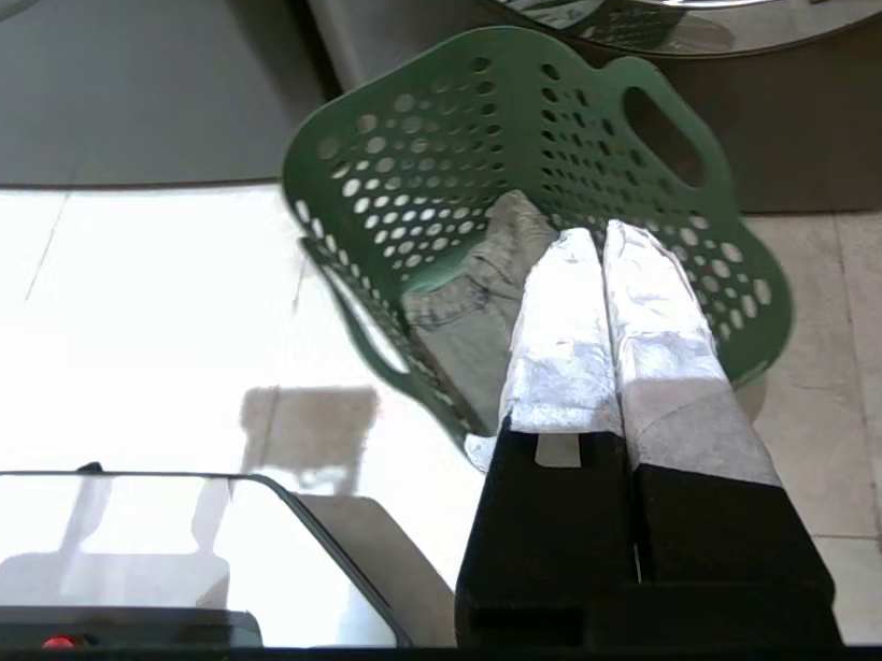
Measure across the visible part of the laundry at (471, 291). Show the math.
Physical size ≈ 21.6 cm
Endpoints: (445, 375), (502, 196)
Size in pixels = √((502 − 445)² + (375 − 196)²) = 188 px
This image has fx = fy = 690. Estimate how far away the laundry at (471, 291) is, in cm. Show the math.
Depth = focal length × physical size ÷ size in pixels = 690 × 21.6 ÷ 188 = 79.3 cm
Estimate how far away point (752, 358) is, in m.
0.55
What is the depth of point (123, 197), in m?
0.90
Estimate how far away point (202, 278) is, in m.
0.86
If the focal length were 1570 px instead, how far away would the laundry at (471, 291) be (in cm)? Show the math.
Depth = focal length × physical size ÷ size in pixels = 1570 × 21.6 ÷ 188 = 180.4 cm
